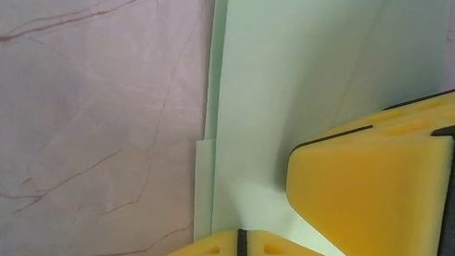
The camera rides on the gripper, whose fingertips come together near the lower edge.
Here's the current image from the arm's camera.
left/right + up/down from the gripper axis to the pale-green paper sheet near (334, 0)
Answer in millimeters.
25 mm right, 57 mm up.
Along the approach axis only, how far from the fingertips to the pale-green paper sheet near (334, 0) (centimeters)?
3.3 cm.
